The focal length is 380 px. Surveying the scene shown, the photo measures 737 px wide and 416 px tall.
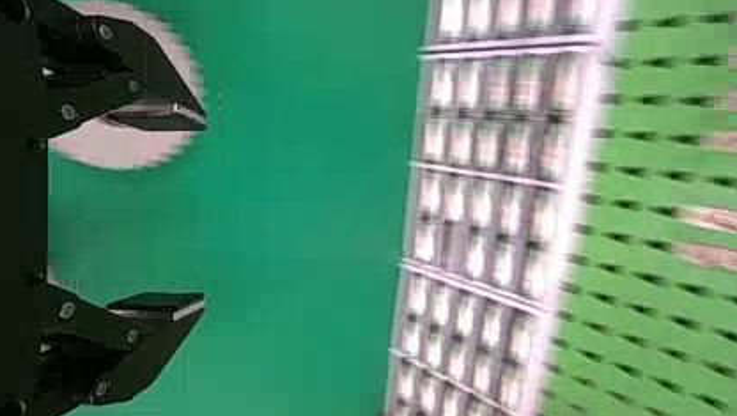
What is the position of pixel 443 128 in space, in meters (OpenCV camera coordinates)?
(0.111, -0.117, 0.566)

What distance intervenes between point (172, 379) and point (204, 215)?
0.159 m

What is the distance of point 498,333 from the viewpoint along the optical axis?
543 millimetres

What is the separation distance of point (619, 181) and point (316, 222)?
44.8cm

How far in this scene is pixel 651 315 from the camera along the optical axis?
21.86 inches

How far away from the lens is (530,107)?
480 millimetres

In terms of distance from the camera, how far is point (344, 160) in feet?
1.609

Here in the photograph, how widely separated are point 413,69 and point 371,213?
22.1cm

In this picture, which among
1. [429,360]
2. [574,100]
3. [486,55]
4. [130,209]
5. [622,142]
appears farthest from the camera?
[429,360]

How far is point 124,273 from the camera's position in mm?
312

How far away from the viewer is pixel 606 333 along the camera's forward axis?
596mm

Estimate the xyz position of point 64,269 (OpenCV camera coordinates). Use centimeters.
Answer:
(-22.4, 4.6, 27.9)

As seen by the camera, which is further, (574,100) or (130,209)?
(574,100)

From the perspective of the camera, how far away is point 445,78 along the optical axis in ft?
1.828

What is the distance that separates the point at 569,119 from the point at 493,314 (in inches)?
11.05

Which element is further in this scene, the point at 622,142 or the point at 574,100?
the point at 622,142

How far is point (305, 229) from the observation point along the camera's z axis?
457 mm

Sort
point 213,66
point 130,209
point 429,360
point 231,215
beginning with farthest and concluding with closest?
point 429,360, point 231,215, point 213,66, point 130,209

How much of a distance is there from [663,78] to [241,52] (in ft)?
1.790

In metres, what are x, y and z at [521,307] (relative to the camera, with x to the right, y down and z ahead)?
(0.209, 0.136, 0.518)

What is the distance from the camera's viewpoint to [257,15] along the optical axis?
0.367 meters

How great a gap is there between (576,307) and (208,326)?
55.6 centimetres

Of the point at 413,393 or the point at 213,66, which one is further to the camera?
the point at 413,393
